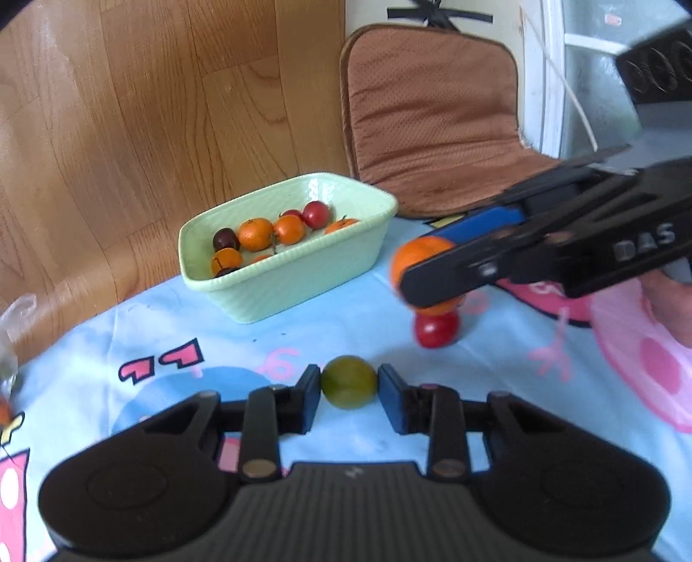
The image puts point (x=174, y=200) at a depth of thirty-one centimetres.
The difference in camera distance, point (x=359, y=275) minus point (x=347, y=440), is eleven centimetres.
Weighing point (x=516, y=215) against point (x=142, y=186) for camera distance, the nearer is point (x=516, y=215).
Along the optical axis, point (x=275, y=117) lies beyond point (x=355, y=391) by eighteen centimetres.
